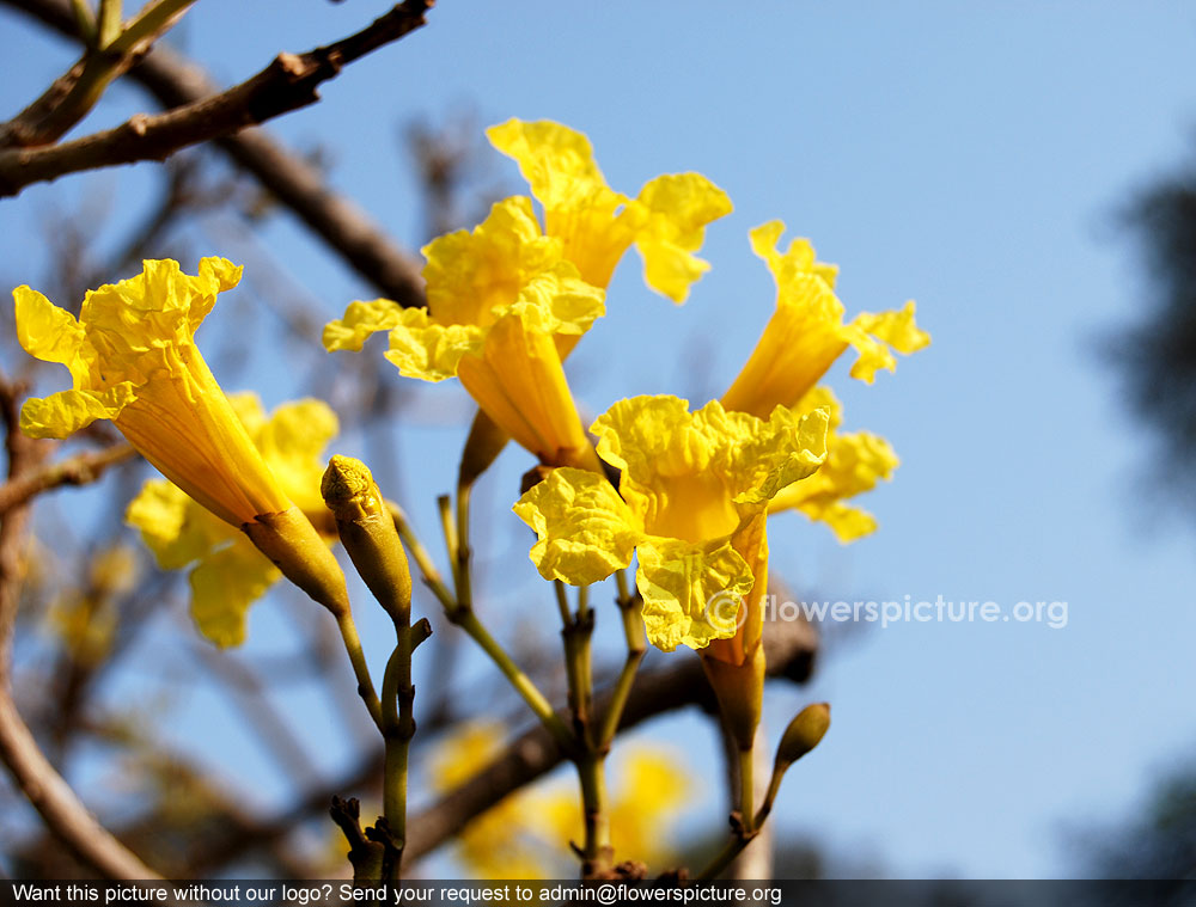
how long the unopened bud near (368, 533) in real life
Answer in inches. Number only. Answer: 1
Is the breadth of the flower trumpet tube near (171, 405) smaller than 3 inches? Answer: yep
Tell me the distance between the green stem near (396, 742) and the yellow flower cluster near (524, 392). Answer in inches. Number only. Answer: 2
